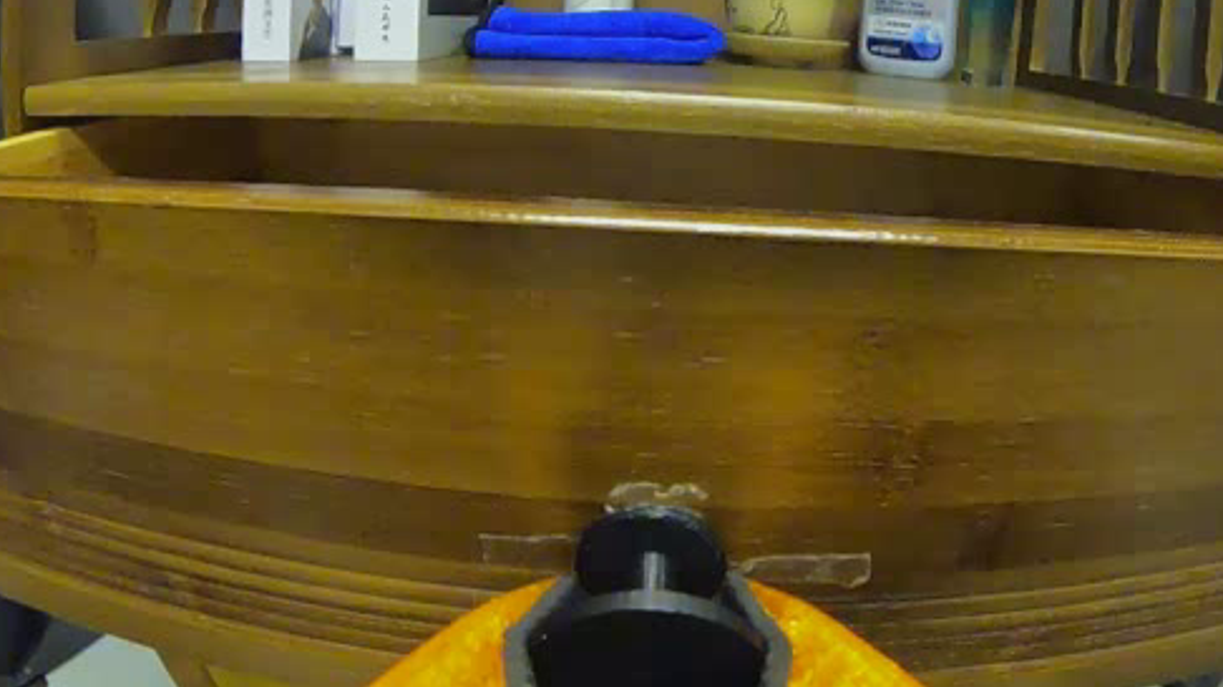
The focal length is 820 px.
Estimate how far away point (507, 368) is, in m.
0.135
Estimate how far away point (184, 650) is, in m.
0.154
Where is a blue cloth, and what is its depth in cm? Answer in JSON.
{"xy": [645, 36], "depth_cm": 43.0}
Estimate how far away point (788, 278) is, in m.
0.130
